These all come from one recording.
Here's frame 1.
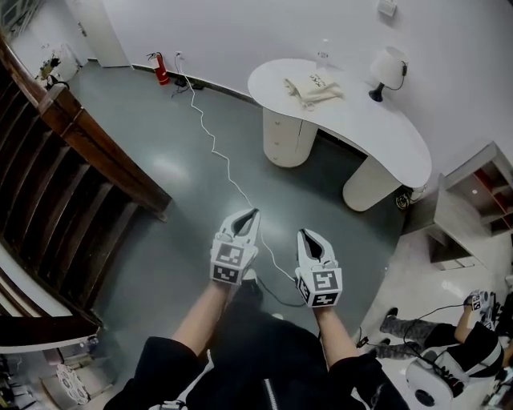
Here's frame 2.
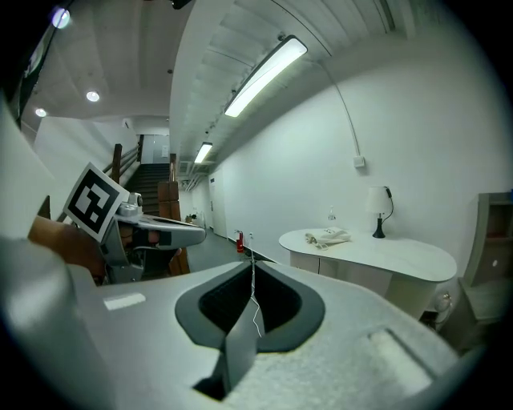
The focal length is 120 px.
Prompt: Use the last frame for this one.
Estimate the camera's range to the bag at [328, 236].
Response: 0.74 m

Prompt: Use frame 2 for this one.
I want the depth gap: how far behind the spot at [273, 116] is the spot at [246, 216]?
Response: 0.82 m

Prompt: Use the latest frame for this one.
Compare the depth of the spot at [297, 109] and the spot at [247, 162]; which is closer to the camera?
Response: The spot at [297, 109]

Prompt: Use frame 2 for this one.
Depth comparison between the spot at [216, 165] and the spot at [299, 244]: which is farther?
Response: The spot at [216, 165]

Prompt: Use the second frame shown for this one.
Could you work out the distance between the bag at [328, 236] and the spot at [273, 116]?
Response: 1.72 m

